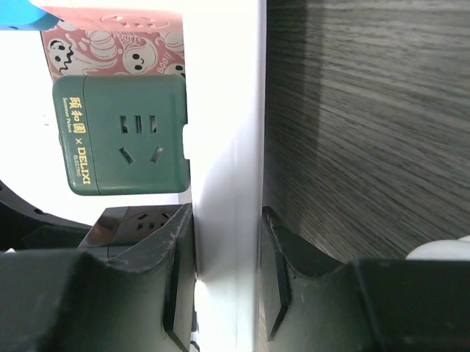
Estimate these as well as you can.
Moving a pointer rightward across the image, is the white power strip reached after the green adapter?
Yes
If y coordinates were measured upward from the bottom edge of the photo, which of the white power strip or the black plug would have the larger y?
The white power strip
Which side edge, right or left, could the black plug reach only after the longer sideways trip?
Right
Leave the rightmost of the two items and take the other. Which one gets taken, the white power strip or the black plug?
The black plug
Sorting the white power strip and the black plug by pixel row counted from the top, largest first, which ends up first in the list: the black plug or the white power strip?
The black plug
